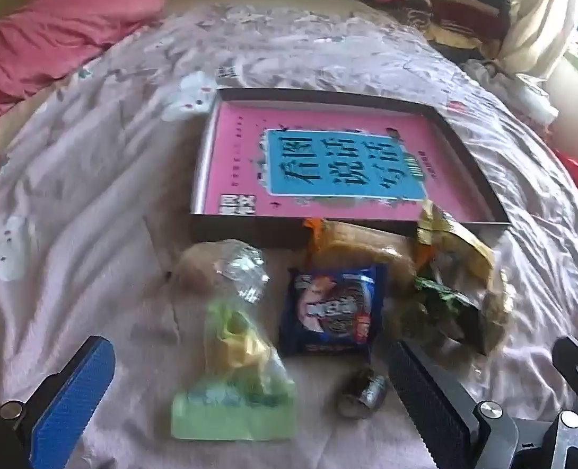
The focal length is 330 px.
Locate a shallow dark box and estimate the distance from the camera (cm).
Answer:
[353,162], 34.6 cm

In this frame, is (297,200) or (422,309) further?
(297,200)

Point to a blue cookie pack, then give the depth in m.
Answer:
[333,307], 0.215 m

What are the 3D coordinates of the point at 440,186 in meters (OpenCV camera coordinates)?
(0.172, -0.055, 0.339)

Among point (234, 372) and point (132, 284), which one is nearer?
point (234, 372)

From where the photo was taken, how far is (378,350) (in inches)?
8.67

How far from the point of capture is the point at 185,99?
0.41 m

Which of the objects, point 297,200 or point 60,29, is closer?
point 297,200

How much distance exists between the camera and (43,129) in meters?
0.35

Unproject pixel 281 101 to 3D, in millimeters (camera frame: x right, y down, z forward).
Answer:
(-6, -173, 402)

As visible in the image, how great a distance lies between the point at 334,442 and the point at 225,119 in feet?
1.16

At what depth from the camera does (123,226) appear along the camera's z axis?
0.830ft

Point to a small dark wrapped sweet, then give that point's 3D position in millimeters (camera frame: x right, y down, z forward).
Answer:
[362, 395], at (49, 101, 186)

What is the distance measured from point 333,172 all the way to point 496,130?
38.0cm

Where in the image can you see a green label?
(232, 388)

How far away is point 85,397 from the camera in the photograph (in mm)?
75

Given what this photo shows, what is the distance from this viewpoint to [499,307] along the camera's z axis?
7.69 inches

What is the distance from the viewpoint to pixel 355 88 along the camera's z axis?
0.50m

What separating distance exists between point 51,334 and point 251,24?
817mm

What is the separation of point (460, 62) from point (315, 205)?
67.78 inches

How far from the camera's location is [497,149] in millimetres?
428
